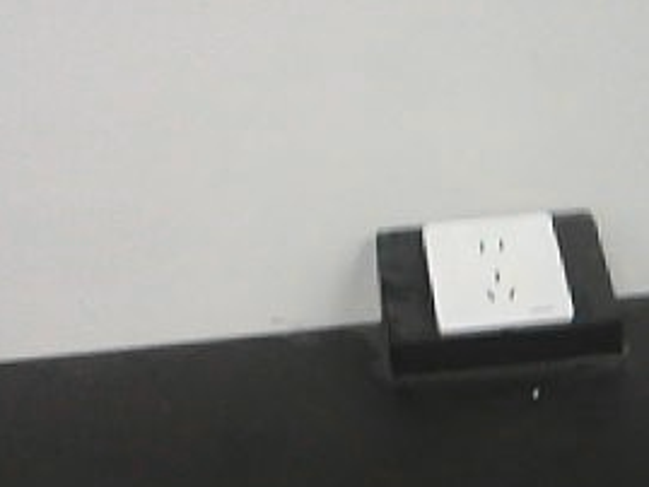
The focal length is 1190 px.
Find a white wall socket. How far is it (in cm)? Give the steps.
Location: (495, 266)
Opposite edges: (430, 280), (564, 266)
Size in the image = √((564 - 430)² + (280 - 266)²) = 135 px
True size ≈ 8.7 cm
Depth = focal length × true size / size in the image = 1190 × 8.7 / 135 = 76.7 cm
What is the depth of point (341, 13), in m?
0.740
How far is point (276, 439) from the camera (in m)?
0.684
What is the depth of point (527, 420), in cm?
68.1
